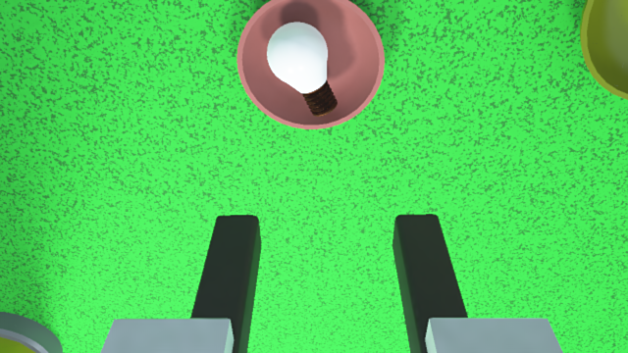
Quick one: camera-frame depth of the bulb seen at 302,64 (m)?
0.259 meters
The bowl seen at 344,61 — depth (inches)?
11.6 inches
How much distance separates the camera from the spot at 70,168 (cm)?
35.1 centimeters
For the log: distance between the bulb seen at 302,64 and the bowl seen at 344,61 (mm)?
44 millimeters
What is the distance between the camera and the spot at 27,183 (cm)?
36.1 centimeters
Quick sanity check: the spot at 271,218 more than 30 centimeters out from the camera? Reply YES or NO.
YES
